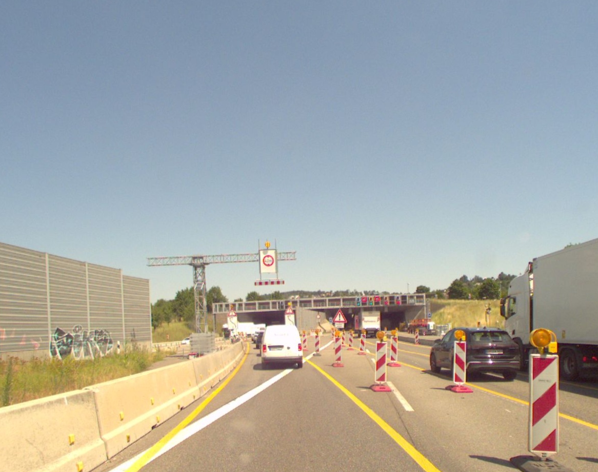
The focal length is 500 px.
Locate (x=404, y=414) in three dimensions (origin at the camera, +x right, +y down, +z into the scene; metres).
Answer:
(1.91, 3.19, 8.70)

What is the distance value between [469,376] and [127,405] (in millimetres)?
8827

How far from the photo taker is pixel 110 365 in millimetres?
19102

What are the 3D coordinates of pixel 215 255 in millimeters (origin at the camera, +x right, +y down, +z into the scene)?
(-5662, 1371, 33623)

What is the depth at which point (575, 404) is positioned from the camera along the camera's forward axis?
32.4ft

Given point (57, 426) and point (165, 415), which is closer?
point (57, 426)

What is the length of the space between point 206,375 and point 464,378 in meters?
6.87

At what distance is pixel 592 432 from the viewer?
699 cm

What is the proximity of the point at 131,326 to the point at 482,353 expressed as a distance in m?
27.4

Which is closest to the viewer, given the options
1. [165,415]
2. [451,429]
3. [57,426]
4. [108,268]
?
[57,426]

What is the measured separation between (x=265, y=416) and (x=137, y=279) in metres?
29.5

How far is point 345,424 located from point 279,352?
1205 centimetres

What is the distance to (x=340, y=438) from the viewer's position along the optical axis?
674 cm

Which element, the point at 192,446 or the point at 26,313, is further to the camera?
the point at 26,313

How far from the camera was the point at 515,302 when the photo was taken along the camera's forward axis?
19.2 m

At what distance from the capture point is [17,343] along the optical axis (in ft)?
74.4

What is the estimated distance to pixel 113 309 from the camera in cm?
3213

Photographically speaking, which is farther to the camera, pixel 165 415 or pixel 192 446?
pixel 165 415

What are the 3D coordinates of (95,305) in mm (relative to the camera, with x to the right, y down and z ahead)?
(-12688, 4252, 30201)

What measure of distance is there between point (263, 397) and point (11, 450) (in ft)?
25.1

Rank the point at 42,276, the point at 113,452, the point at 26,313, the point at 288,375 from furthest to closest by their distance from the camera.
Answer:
1. the point at 42,276
2. the point at 26,313
3. the point at 288,375
4. the point at 113,452

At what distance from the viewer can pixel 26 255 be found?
24389mm

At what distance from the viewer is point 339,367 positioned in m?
20.9
